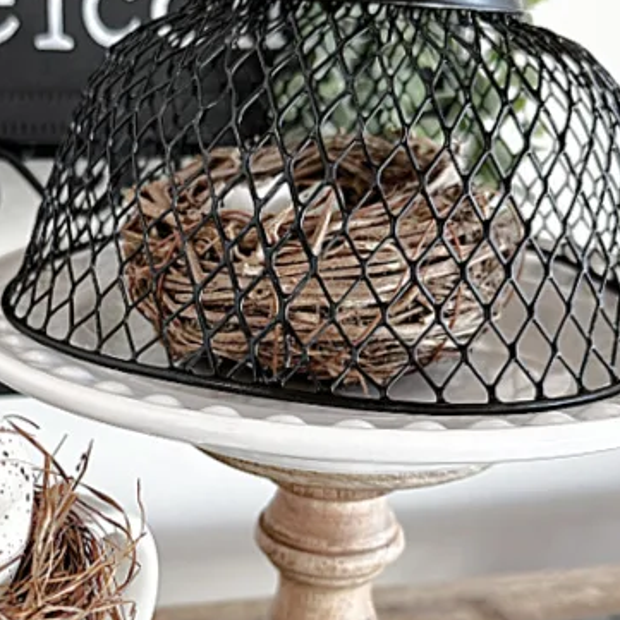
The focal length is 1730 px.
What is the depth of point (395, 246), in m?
0.465
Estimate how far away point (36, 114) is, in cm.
62.7
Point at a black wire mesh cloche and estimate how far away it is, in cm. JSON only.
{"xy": [351, 184], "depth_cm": 53.1}
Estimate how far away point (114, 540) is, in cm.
45.5
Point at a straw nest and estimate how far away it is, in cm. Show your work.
Location: (320, 258)
Endpoints: (124, 261), (516, 251)
Size in the image = √((516 − 124)² + (261 − 251)²) = 392 px
Real size ≈ 10.8 cm
Distance from the camera = focal length × real size ÷ size in the image = 1730 × 10.8 ÷ 392 = 47.7 cm
